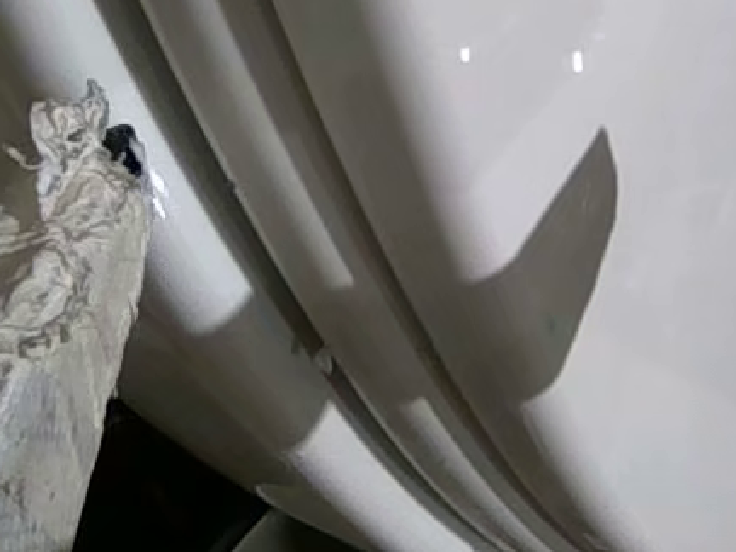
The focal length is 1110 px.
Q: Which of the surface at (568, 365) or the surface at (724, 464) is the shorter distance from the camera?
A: The surface at (568, 365) is nearer.
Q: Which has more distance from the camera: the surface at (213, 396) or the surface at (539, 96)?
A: Farther: the surface at (213, 396)
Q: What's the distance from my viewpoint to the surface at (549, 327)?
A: About 160 mm from the camera.
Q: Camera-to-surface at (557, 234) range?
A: That's 157 mm.
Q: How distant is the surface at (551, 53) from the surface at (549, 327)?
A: Straight line: 39 mm.
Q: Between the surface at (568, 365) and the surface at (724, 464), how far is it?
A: It's about 80 mm.
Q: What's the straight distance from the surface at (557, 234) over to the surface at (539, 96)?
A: Roughly 21 mm.
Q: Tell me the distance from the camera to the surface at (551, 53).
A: Maybe 150 mm.
